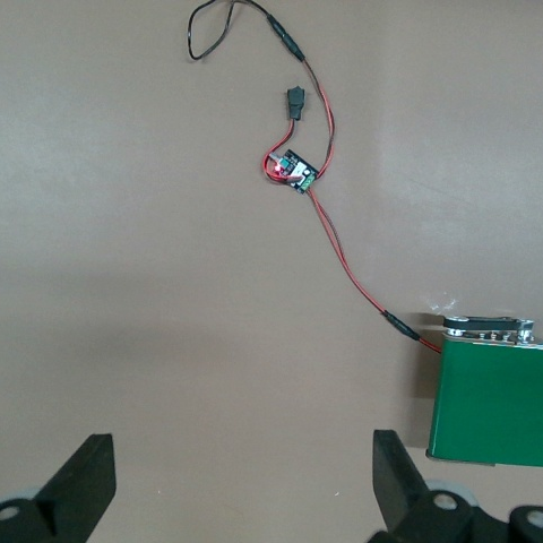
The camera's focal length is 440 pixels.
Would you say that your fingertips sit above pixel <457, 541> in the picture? yes
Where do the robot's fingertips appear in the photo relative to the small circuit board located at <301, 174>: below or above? below
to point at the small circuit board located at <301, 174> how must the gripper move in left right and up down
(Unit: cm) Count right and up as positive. (4.4, 15.6)
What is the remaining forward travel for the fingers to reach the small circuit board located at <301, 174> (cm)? 40.4
